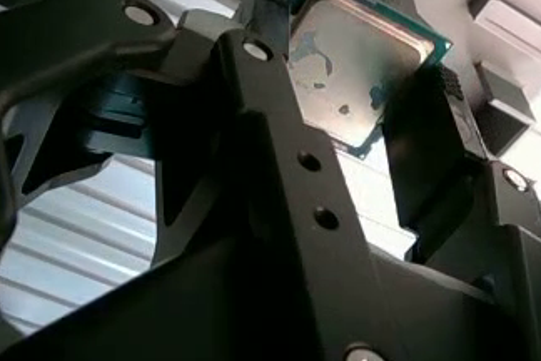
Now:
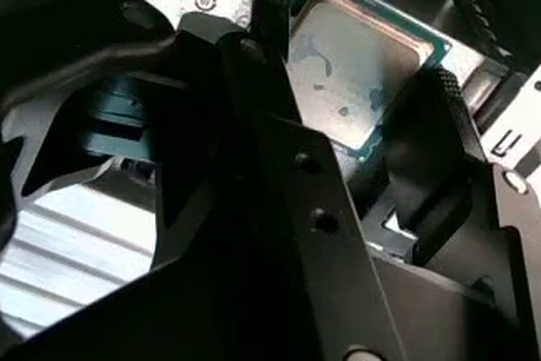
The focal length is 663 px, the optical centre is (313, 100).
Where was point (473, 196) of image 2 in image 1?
on the gripper
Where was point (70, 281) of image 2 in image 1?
out of view
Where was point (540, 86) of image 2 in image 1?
out of view
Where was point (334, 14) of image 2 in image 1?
moved
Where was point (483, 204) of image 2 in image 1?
on the gripper
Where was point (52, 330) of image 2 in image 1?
on the gripper
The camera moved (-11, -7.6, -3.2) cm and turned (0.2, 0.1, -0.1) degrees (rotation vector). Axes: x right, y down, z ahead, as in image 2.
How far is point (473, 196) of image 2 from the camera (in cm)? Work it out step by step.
In image 1: it moves with the camera, so can't triangulate
Depth by eye ≈ 12.0 cm
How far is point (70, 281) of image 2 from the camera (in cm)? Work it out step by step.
In image 1: out of view, so can't triangulate
Depth by eye ≈ 48.4 cm
